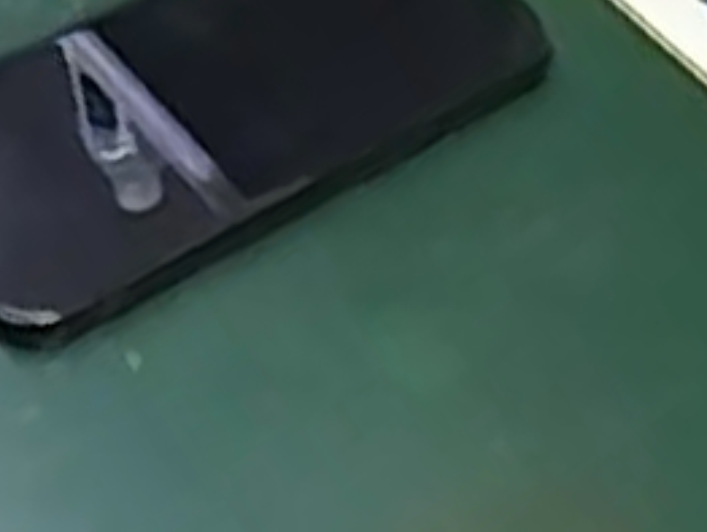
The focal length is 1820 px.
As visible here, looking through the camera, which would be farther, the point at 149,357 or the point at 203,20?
the point at 203,20

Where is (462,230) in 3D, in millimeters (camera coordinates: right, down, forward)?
(27, -9, 442)

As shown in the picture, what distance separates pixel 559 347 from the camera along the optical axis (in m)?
0.43

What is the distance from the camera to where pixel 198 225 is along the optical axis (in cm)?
43.3

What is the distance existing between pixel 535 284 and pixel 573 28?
0.256ft

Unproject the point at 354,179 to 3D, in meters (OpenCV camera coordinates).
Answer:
(0.000, -0.021, 0.446)

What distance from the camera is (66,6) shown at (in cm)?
47.7

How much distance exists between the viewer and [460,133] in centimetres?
45.6

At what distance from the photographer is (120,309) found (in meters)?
0.42

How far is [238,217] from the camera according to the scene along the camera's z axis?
0.43 m

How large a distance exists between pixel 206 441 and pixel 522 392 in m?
0.07

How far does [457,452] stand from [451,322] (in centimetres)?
3.4

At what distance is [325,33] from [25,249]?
0.319 ft

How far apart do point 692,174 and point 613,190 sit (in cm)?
2.0

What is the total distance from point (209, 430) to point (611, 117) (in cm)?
13.2

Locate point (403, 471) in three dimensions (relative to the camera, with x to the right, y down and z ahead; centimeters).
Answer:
(1.1, 4.5, 40.6)

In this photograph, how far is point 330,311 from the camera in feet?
1.40

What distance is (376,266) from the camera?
43.4 cm

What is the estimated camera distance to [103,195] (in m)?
0.43
